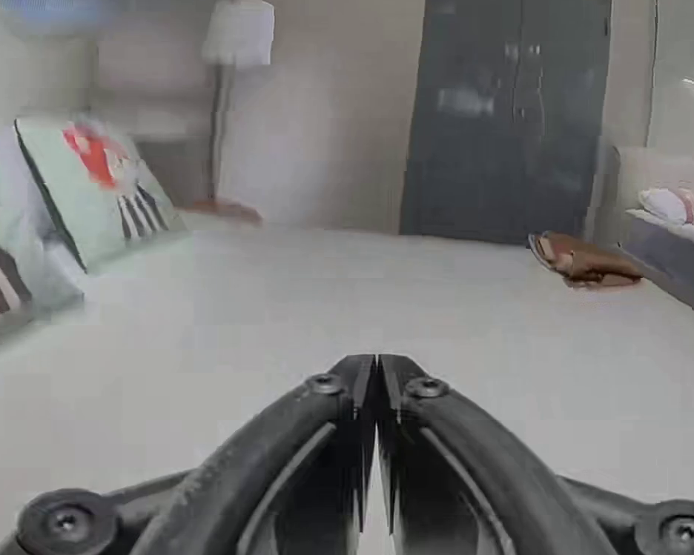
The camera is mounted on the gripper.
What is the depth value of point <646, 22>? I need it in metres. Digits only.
2.3
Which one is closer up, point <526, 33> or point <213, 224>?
point <213, 224>
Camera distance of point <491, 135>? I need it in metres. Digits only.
2.7
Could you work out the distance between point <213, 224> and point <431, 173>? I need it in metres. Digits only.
1.9
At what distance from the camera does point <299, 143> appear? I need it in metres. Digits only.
2.8
